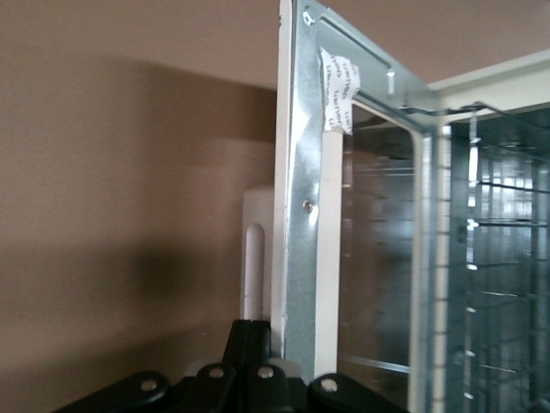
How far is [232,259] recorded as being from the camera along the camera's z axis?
0.220m

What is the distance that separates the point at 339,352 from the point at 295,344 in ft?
0.458

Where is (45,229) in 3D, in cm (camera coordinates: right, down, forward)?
(-9.9, 1.0, 16.6)

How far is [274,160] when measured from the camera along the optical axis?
0.237m

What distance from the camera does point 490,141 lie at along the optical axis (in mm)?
270

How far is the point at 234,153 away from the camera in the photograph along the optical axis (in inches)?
8.71

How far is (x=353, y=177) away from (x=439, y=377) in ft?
0.481

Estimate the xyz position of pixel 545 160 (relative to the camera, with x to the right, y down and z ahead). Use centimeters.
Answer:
(22.5, -3.9, 31.2)

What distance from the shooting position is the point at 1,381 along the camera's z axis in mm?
157

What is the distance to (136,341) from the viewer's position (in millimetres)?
188

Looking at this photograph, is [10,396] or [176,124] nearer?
[10,396]

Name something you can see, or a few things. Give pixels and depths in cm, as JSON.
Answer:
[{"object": "pale handle", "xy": [254, 264], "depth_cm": 17.5}]

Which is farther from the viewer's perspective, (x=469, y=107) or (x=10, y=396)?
(x=469, y=107)

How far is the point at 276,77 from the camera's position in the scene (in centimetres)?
23.9

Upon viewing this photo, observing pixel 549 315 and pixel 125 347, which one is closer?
pixel 125 347

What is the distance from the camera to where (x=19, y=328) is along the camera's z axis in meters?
0.160

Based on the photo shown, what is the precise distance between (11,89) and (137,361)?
5.30 inches

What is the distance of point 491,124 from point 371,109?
0.354 ft
